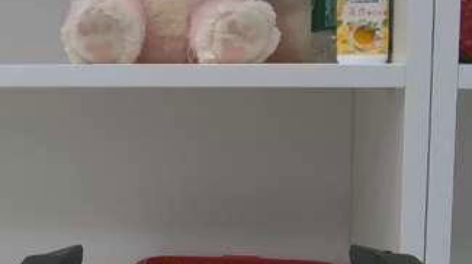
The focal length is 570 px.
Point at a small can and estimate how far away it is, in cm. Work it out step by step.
Pixel: (365, 0)
Opposite edges: (337, 15), (389, 15)
Size in the image = 389 − 337 = 52 px
Actual size ≈ 4.2 cm
Distance = focal length × actual size ÷ size in the image = 570 × 4.2 ÷ 52 = 46.0 cm
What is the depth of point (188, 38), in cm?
54.8
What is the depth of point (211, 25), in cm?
48.4
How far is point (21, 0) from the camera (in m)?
0.707
